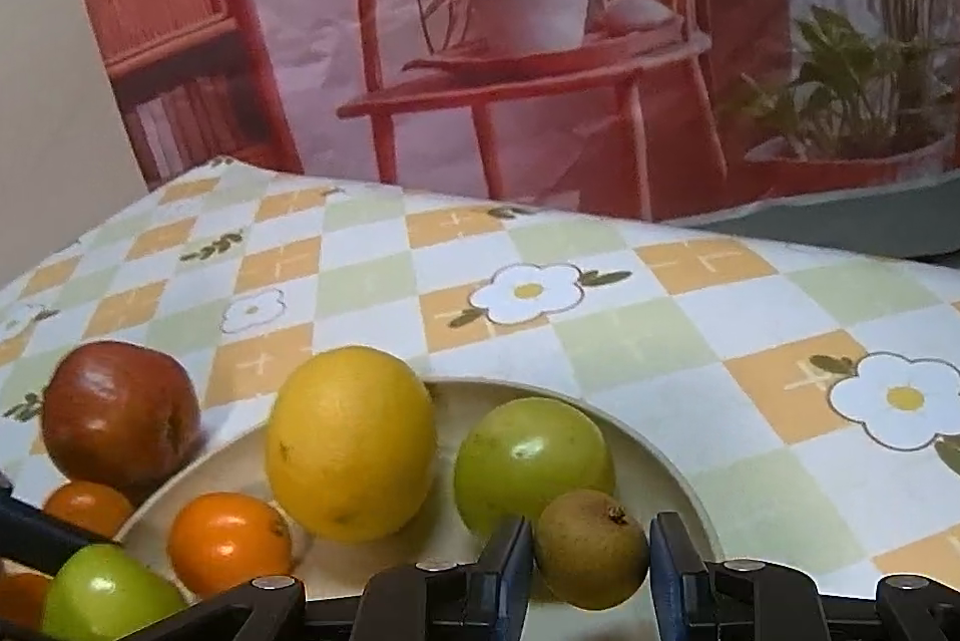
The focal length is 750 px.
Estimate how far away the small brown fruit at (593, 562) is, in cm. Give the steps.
Physical span ~ 2.5 cm
Edges: (583, 490), (601, 610)
Span in pixels = sqrt((601 - 583)**2 + (610 - 490)**2) = 121 px
Depth = focal length * physical span / span in pixels = 750 * 2.5 / 121 = 15.5 cm
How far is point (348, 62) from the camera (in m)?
0.804
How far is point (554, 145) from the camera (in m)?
0.917
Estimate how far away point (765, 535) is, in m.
0.218
